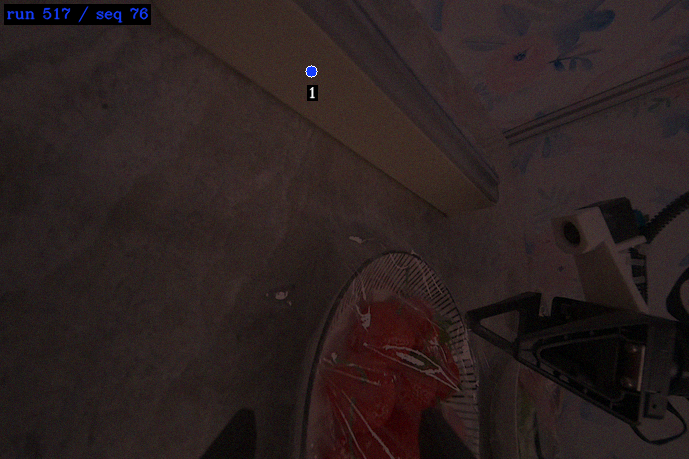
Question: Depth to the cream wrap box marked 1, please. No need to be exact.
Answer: around 7 inches

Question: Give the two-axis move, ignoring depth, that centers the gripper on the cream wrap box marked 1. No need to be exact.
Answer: 1 inch to the left, 4 inches up

